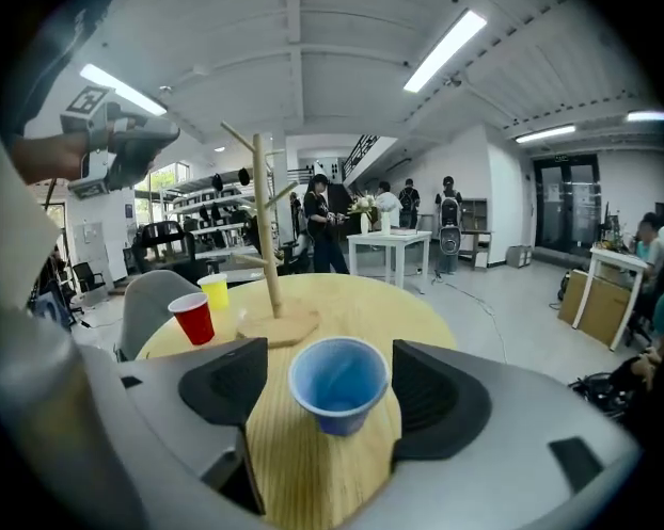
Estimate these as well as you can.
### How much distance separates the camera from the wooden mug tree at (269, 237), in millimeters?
257 mm

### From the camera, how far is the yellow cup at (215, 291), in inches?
13.1 in

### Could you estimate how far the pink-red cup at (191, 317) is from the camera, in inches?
8.1 in

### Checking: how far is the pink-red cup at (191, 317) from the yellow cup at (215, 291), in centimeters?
13.7 cm

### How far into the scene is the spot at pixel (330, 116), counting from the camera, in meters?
2.331 m

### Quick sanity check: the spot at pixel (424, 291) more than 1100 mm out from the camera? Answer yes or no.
yes

